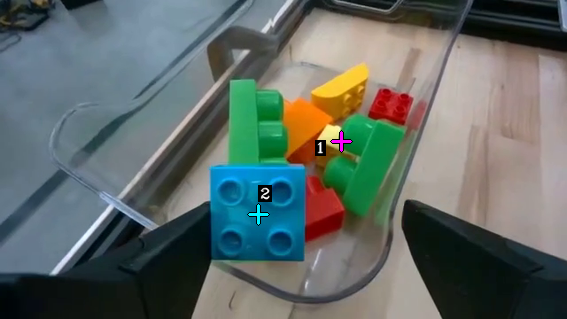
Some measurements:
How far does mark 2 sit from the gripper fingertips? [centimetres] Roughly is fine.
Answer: Roughly 2 centimeters
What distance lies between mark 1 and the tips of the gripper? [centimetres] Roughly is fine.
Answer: Roughly 9 centimeters
